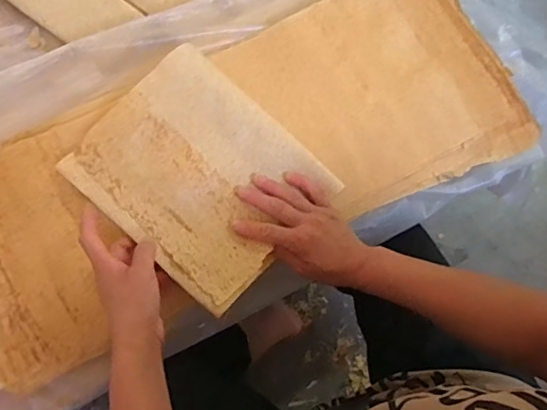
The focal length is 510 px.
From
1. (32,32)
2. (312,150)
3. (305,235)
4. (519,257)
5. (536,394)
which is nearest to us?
(536,394)

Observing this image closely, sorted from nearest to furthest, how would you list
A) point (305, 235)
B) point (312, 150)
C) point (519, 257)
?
point (305, 235)
point (312, 150)
point (519, 257)

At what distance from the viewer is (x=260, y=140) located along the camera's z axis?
24.46 inches

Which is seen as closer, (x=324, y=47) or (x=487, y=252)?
(x=324, y=47)

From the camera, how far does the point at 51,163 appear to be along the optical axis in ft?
2.030

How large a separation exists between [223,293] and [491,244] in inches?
32.07

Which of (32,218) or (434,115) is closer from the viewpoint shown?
(32,218)

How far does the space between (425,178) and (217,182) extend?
264 millimetres

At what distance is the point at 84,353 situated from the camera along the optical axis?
0.574m

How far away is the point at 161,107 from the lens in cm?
61.8

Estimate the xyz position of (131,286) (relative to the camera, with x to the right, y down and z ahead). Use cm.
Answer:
(-13.9, 8.0, 50.2)

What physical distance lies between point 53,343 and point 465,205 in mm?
917

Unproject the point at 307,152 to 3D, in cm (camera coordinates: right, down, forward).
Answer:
(4.1, -6.4, 62.2)

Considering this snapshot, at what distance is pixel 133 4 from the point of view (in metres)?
0.784

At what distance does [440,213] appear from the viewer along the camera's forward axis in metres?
1.165

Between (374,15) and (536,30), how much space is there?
27.1cm

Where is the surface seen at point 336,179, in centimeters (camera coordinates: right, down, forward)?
(7.7, -3.1, 62.1)

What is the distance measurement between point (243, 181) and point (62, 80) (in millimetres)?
273

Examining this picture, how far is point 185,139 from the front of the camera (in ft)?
2.017

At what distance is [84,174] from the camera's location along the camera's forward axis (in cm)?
59.9

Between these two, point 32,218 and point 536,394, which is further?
point 32,218

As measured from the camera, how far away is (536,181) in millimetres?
1195

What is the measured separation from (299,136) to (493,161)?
0.271m
